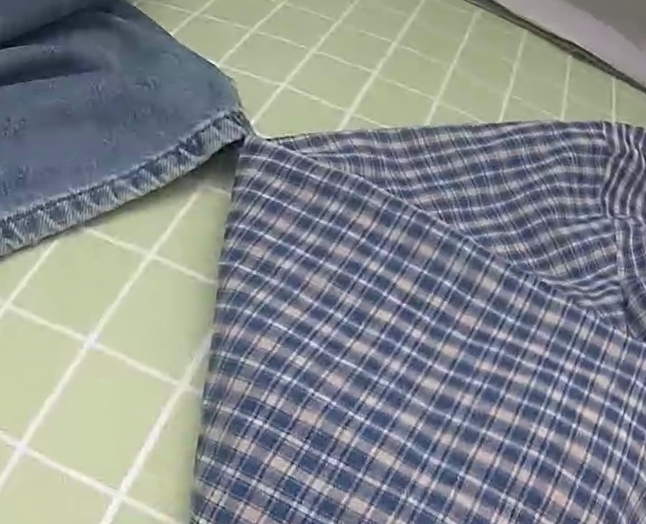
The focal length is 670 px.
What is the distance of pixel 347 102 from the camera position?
36.0cm

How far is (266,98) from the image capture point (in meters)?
0.347

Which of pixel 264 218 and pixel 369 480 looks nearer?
pixel 369 480

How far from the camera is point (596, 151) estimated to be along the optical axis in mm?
352

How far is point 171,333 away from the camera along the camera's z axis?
24.3 centimetres

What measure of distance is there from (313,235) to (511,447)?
0.351ft

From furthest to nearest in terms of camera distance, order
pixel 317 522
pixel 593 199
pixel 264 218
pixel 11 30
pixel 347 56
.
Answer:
pixel 347 56 → pixel 593 199 → pixel 11 30 → pixel 264 218 → pixel 317 522

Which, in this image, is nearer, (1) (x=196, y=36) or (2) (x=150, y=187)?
(2) (x=150, y=187)

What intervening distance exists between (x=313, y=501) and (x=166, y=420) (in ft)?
0.199

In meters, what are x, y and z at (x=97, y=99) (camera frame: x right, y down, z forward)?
(-0.100, -0.079, 0.294)

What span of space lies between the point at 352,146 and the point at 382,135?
0.022m

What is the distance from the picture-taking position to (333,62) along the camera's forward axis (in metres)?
0.385

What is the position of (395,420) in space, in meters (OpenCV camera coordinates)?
(0.024, 0.052, 0.217)

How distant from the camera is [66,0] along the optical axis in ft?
1.047

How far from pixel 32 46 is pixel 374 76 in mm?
188

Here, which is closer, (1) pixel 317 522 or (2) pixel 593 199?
(1) pixel 317 522

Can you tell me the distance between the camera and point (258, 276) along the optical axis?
0.797ft

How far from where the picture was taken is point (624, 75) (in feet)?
1.568

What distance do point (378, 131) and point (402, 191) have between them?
1.40 inches

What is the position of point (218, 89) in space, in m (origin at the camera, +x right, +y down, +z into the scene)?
(-0.046, -0.082, 0.305)

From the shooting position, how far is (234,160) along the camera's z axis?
30.8cm

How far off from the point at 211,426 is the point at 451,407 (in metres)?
0.081

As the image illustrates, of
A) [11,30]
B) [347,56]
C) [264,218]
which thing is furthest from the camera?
[347,56]
